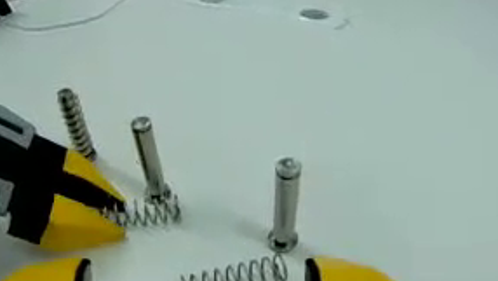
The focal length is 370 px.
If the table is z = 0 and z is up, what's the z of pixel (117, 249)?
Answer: 0.0 inches
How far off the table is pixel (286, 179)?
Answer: 2.1 inches
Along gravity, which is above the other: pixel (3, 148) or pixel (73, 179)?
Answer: Pixel (3, 148)
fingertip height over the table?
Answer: 2.1 inches
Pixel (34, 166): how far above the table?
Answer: 1.7 inches
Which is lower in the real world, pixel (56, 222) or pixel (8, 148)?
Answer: Pixel (56, 222)
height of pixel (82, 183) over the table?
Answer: 1.1 inches
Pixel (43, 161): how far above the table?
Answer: 1.8 inches
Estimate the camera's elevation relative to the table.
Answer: 6.7 inches
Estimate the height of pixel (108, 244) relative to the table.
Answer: 0.0 inches
